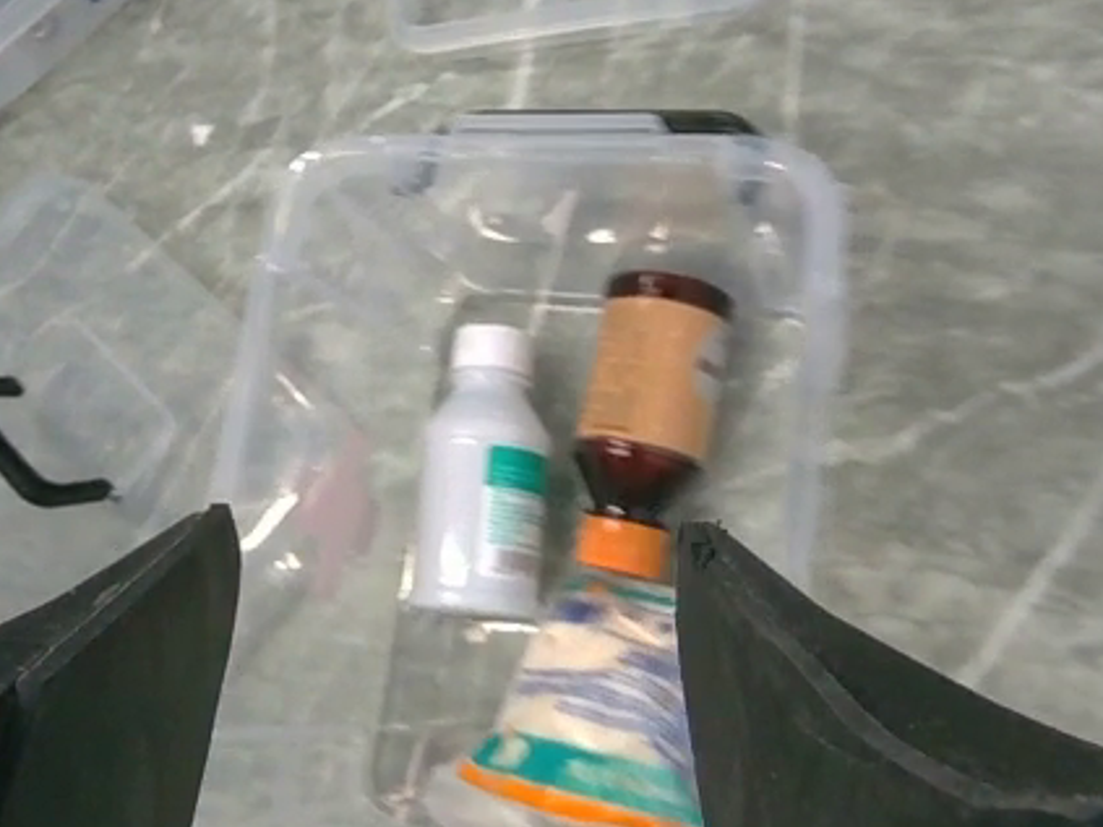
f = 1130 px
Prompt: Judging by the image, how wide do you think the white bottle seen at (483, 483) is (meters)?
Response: 0.041

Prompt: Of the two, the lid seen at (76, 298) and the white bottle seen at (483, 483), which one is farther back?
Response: lid

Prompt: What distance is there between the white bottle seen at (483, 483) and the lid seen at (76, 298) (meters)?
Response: 0.238

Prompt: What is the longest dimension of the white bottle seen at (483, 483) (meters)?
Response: 0.100

